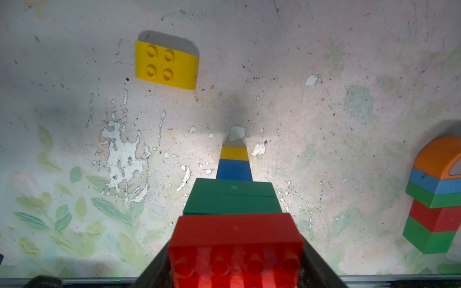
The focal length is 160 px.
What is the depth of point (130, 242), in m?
0.263
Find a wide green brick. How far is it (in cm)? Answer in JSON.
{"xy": [416, 233], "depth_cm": 23.4}
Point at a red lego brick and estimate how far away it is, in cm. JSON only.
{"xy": [244, 250], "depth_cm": 6.5}
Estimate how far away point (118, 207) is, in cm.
24.1
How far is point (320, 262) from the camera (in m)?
0.071
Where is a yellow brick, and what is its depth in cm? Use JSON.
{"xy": [165, 66], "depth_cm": 16.2}
